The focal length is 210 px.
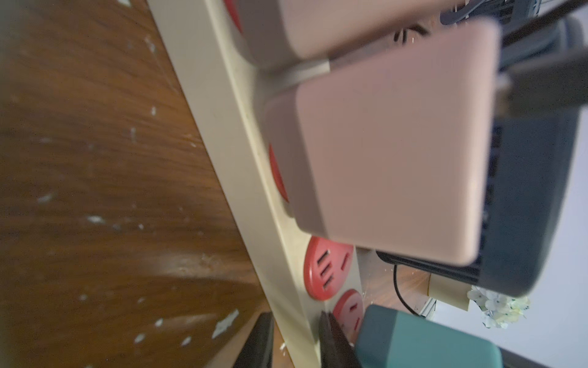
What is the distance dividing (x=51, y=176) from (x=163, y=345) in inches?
2.46

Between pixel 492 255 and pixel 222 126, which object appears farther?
pixel 492 255

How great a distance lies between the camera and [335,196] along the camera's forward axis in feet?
0.187

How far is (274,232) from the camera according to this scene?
76mm

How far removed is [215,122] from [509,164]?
11.1cm

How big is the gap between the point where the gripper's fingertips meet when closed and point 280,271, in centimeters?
2.4

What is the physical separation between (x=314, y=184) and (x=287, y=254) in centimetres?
3.2

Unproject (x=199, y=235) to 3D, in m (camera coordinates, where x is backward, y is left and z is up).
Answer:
(-0.082, 0.038, -0.014)

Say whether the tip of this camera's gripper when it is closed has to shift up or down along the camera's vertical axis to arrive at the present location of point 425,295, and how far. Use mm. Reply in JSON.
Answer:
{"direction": "down", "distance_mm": 147}

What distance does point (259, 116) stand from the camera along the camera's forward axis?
0.063 m

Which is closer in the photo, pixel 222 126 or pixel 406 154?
pixel 406 154

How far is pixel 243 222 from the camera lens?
0.087 meters

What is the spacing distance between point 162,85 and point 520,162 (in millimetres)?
132

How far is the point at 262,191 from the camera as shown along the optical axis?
0.069 m

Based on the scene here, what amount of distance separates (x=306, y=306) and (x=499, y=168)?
94 millimetres

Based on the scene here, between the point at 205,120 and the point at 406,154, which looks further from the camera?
the point at 205,120

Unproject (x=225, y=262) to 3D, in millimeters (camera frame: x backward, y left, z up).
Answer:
(-92, 30, -27)

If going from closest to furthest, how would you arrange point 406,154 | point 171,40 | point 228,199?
point 406,154
point 171,40
point 228,199

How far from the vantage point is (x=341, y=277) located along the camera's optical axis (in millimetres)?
99

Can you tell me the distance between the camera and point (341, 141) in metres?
0.050

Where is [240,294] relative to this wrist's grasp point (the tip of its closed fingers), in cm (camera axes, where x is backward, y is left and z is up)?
(-0.4, 2.6, 0.7)

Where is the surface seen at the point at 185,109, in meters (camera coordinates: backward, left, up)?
(-0.074, 0.039, 0.030)

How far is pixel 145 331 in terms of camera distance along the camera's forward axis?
7.1 centimetres

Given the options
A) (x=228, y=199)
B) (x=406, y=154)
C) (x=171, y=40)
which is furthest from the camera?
(x=228, y=199)

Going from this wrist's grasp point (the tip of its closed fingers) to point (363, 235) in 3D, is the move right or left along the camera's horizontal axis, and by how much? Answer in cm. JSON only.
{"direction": "right", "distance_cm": 1.9}

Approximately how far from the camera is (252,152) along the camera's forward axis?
64mm

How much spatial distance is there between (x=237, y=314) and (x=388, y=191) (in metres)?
0.088
